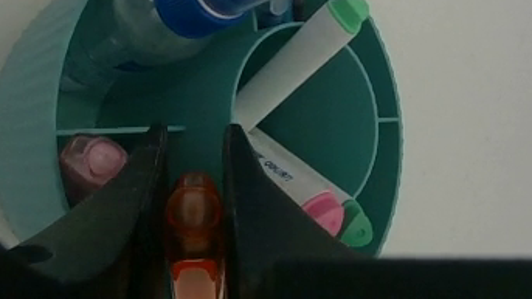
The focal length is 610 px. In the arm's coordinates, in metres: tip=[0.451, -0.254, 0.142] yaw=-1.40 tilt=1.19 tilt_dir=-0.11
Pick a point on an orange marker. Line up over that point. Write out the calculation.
Orange marker: pixel (194, 237)
Going straight down, the gripper lands at: (24, 193)
Offset right in the image ≈ -0.017 m (measured in the arm's xy plane; from this camera angle, the point appears right of the landing spot)
Offset up in the image ≈ -0.016 m
Image right, in the arm's axes = (cos(yaw), sin(yaw)) = (cos(-1.40), sin(-1.40)) = (0.170, -0.985)
Image up, in the arm's axes = (-sin(yaw), cos(yaw)) = (0.985, 0.170)
Move = offset right × image right + offset up × image up = -0.017 × (0.170, -0.985) + (-0.016) × (0.985, 0.170) = (-0.019, 0.014) m
New position = tip + move = (0.451, -0.254) + (-0.019, 0.014) = (0.432, -0.240) m
Distance to move = √((-0.019)² + 0.014²) = 0.024 m
Lined up already (within 0.02 m)? 0.024 ≥ 0.02, so no
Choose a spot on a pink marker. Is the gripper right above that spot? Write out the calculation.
Pink marker: pixel (90, 160)
Going straight down, the gripper lands at: (24, 193)
Offset right in the image ≈ -0.013 m (measured in the arm's xy plane; from this camera angle, the point appears right of the landing spot)
Offset up in the image ≈ 0.004 m
Image right, in the arm's axes = (cos(yaw), sin(yaw)) = (cos(-1.40), sin(-1.40)) = (0.170, -0.985)
Image up, in the arm's axes = (-sin(yaw), cos(yaw)) = (0.985, 0.170)
Move = offset right × image right + offset up × image up = -0.013 × (0.170, -0.985) + 0.004 × (0.985, 0.170) = (0.002, 0.013) m
New position = tip + move = (0.451, -0.254) + (0.002, 0.013) = (0.453, -0.241) m
Distance to move = √(0.002² + 0.013²) = 0.013 m
Lined up (within 0.02 m)? 0.013 < 0.02, so yes
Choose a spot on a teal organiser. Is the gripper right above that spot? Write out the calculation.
Teal organiser: pixel (338, 121)
Going straight down, the gripper lands at: (24, 193)
Offset right in the image ≈ 0.071 m
Offset up in the image ≈ 0.022 m
Image right, in the arm's axes = (cos(yaw), sin(yaw)) = (cos(-1.40), sin(-1.40)) = (0.170, -0.985)
Image up, in the arm's axes = (-sin(yaw), cos(yaw)) = (0.985, 0.170)
Move = offset right × image right + offset up × image up = 0.071 × (0.170, -0.985) + 0.022 × (0.985, 0.170) = (0.034, -0.066) m
New position = tip + move = (0.451, -0.254) + (0.034, -0.066) = (0.485, -0.320) m
Distance to move = √(0.034² + (-0.066)²) = 0.074 m
Lined up (within 0.02 m)? 0.074 ≥ 0.02, so no
